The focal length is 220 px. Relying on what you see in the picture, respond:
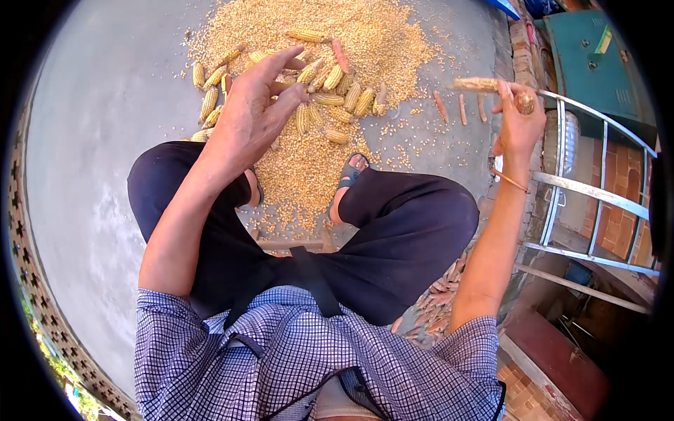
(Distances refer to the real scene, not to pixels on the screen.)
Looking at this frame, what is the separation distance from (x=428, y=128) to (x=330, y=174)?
1.381 ft

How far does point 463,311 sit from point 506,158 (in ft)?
0.80

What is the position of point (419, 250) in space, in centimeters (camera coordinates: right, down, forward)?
(13.3, 6.9, 33.0)

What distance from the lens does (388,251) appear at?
0.36m

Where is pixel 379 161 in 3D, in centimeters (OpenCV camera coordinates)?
(14.8, -16.5, 74.3)

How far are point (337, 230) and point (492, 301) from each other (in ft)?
1.89

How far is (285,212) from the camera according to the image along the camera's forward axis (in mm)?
731

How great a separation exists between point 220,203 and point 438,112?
811 millimetres

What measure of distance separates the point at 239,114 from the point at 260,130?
0.02 m

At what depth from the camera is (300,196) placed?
72.8 cm

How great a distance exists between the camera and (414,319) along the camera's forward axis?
103.1 centimetres

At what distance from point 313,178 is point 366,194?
0.804ft

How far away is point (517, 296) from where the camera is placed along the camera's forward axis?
42.00 inches

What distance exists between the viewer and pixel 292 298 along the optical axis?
0.32m

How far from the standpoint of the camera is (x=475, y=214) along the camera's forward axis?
0.31m

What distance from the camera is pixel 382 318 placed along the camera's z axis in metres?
0.38

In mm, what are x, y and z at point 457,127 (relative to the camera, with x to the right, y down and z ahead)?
(507, -342, 766)

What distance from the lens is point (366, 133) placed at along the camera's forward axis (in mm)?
707
